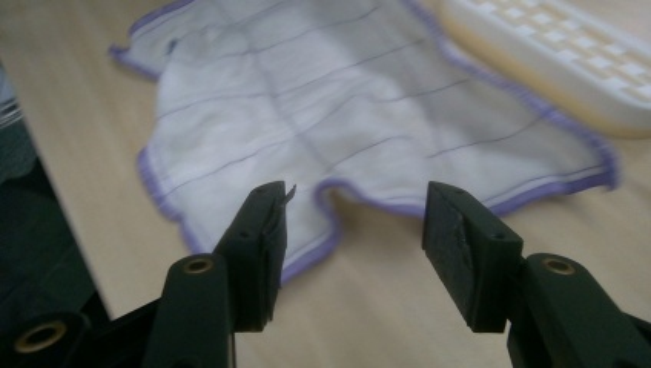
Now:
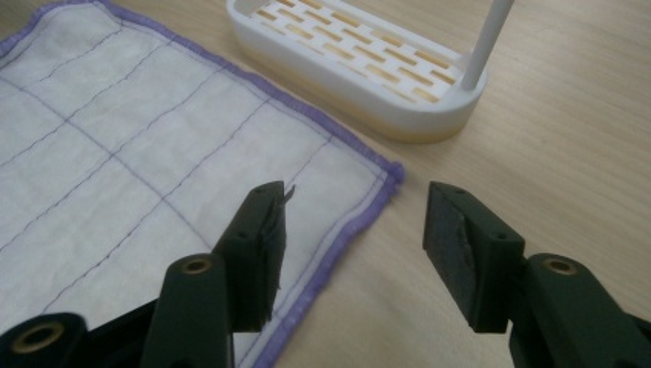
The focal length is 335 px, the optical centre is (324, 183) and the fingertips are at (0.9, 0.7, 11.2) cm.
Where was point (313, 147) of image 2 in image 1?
[516, 125]
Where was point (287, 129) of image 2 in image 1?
[489, 106]
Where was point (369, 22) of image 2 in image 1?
[577, 17]
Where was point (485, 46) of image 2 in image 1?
out of view
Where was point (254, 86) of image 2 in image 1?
[458, 60]
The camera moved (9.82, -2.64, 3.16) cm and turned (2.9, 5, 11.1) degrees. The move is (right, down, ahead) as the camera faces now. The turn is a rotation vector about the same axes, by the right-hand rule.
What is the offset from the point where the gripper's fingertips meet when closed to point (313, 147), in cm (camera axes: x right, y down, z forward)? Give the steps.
Match in image 1: (516, 125)
Lens distortion: small
With the camera's turn undone = (516, 125) rotated by (-2.9, -5, -11.1) degrees = (465, 113)
Parallax in x = 465 − 313 = 152 px
Pixels from centre = 465 − 324 = 141 px
Depth = (focal length × move right − pixels from centre × move ahead) ÷ parallax = (335 × 9.82 − 141 × 3.16) ÷ 152 = (3289.7 − 445.56) ÷ 152 = 2844.14 ÷ 152 = 18.7 cm
Right of the camera = (x − centre x) × depth ÷ focal length = (313 − 324) × 18.7 ÷ 335 = -0.6 cm
Down from the camera = (y − centre y) × depth ÷ focal length = (147 − 183) × 18.7 ÷ 335 = -2.0 cm
Offset = (right, down, depth) − fingertips = (-0.6, -2.0, 18.7) − (0.9, 0.7, 11.2) = (-1.5, -2.7, 7.5) cm
Between the fingers? no
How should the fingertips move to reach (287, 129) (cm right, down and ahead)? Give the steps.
Match in image 1: (489, 106)
Lens distortion: small
With the camera's turn undone = (489, 106) rotated by (-2.9, -5, -11.1) degrees = (437, 100)
Parallax in x = 437 − 287 = 150 px
Pixels from centre = 437 − 324 = 113 px
Depth = (focal length × move right − pixels from centre × move ahead) ÷ parallax = (335 × 9.82 − 113 × 3.16) ÷ 150 = (3289.7 − 357.08) ÷ 150 = 2932.62 ÷ 150 = 19.6 cm
Right of the camera = (x − centre x) × depth ÷ focal length = (287 − 324) × 19.6 ÷ 335 = -2.2 cm
Down from the camera = (y − centre y) × depth ÷ focal length = (129 − 183) × 19.6 ÷ 335 = -3.2 cm
Offset = (right, down, depth) − fingertips = (-2.2, -3.2, 19.6) − (0.9, 0.7, 11.2) = (-3.1, -3.9, 8.4) cm
Between the fingers? no
